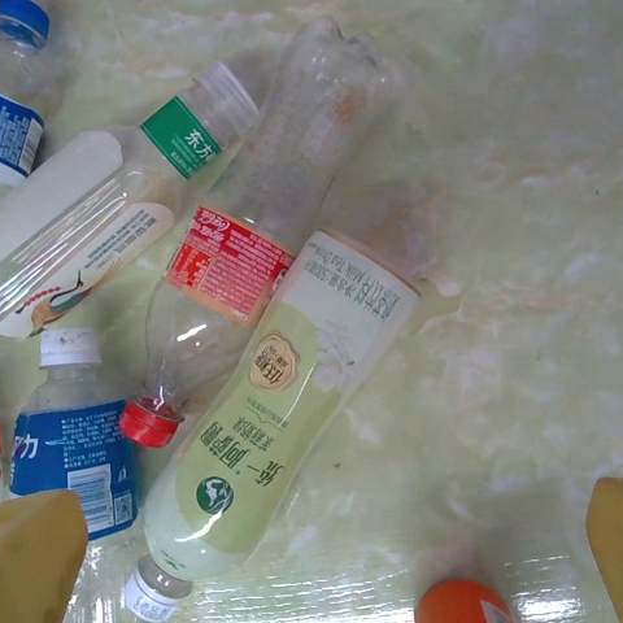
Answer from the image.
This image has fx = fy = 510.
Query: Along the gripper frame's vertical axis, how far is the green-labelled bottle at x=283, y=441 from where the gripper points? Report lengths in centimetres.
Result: Go 8.4 centimetres down.
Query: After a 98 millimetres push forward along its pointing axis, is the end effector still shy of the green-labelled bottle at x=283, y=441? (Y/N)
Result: Y
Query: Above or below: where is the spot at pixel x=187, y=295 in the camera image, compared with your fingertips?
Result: The spot at pixel x=187, y=295 appears above the fingertips in the camera image.
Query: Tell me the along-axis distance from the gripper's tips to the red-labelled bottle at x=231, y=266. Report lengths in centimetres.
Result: Something like 16.7 centimetres.
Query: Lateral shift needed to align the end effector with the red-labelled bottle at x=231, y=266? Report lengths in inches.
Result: 1.9 inches left.
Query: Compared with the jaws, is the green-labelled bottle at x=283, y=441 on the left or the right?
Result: Going by the photo, left.
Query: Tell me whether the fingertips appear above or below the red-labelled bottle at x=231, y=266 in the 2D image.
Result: The fingertips appear below the red-labelled bottle at x=231, y=266 in the 2D image.
